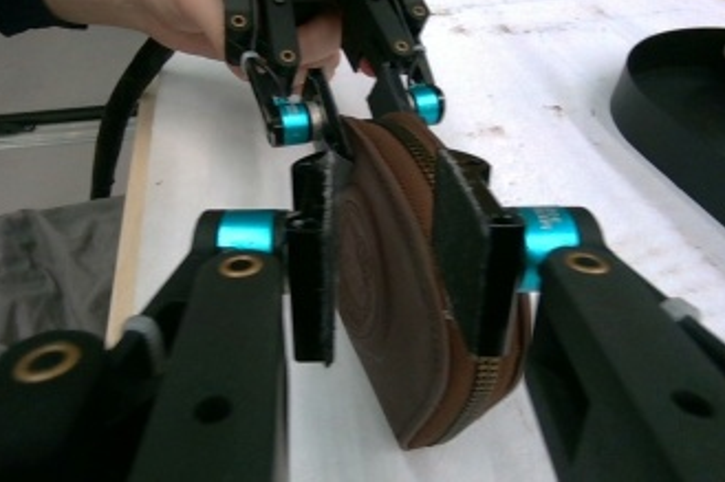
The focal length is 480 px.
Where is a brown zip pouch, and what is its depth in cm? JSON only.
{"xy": [437, 384], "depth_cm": 11.8}
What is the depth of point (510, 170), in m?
0.268
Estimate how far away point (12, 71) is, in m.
1.700
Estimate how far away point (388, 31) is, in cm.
18.8
